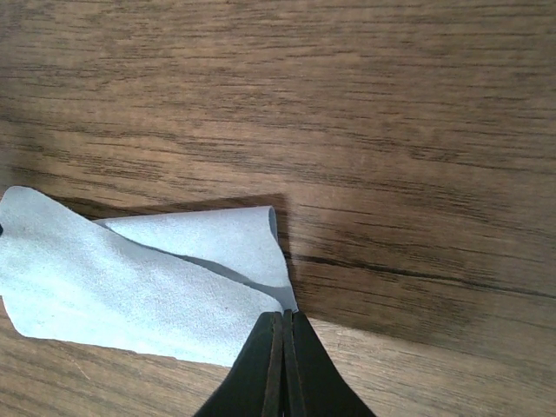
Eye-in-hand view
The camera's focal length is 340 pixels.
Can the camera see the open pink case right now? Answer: no
Where in the image do you see the cloth, and how far from the camera (in cm)? Answer: (x=130, y=278), 11 cm
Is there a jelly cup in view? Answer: no
